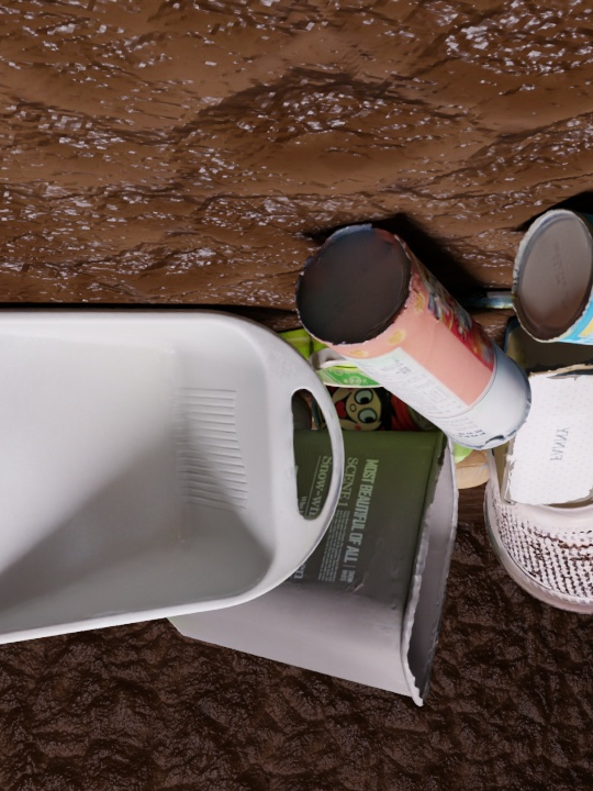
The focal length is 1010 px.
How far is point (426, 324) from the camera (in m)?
0.57
